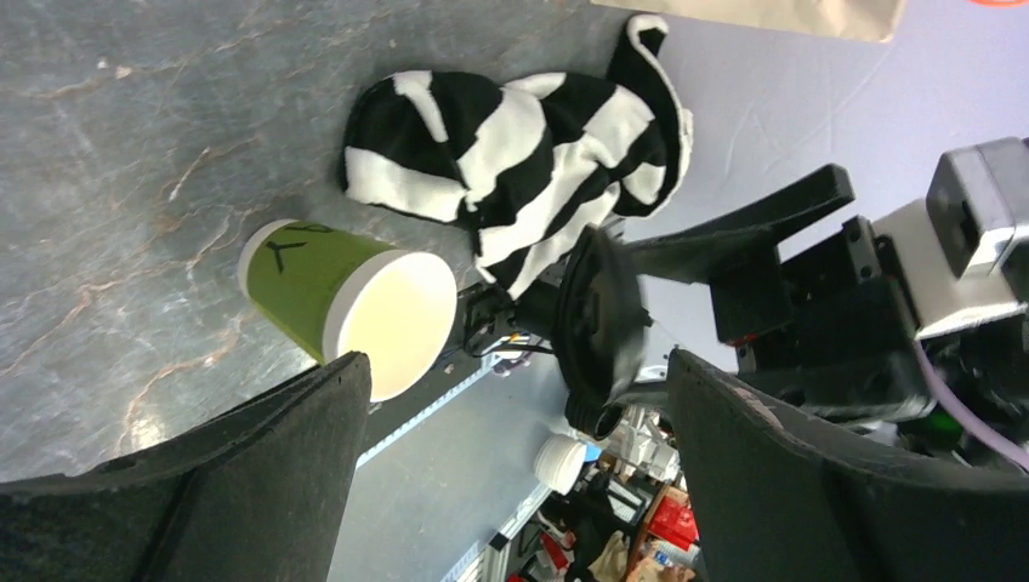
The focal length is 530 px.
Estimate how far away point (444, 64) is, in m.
0.396
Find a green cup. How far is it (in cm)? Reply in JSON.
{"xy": [358, 296], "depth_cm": 25.4}
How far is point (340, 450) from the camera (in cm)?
12.3
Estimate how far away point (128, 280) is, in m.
0.265
